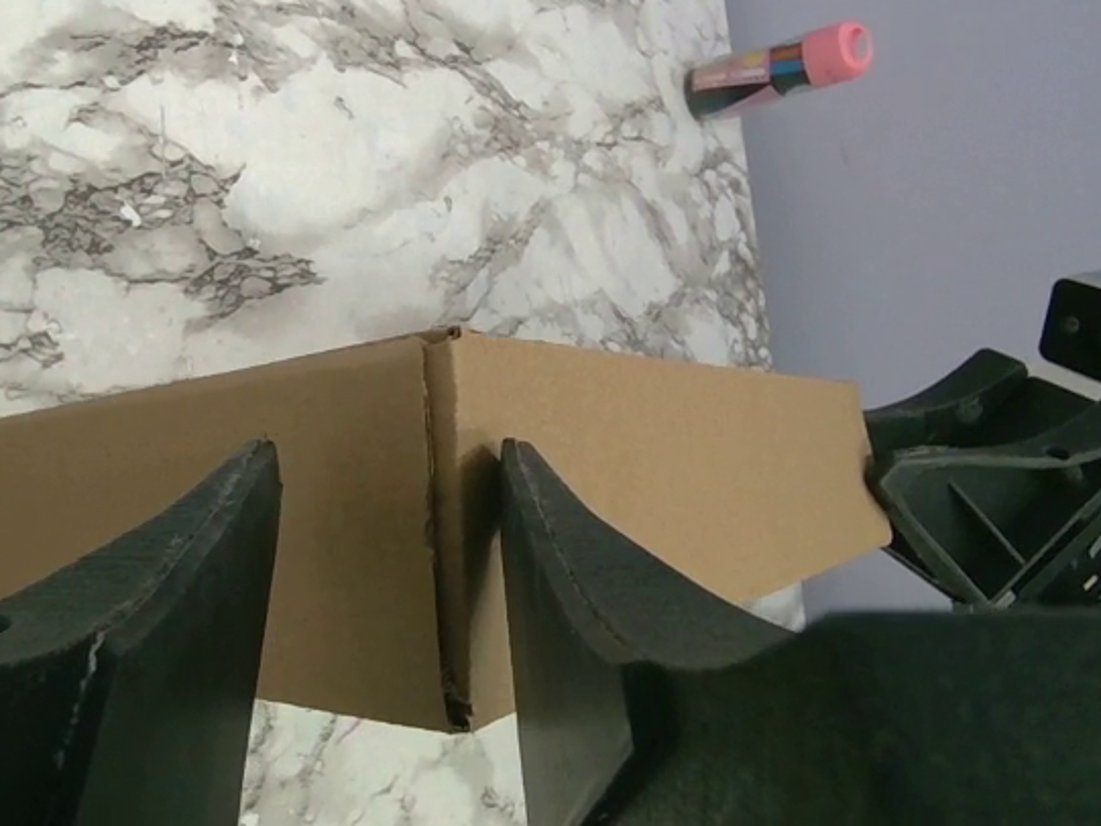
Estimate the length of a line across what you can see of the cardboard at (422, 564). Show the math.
Physical size ≈ 6.4 cm
Edge pixels: (379, 342), (454, 729)
Apparent size = √((454 − 379)² + (729 − 342)²) = 394 px
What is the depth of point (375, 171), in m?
0.412
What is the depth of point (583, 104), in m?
0.574
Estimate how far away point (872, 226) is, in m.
0.773
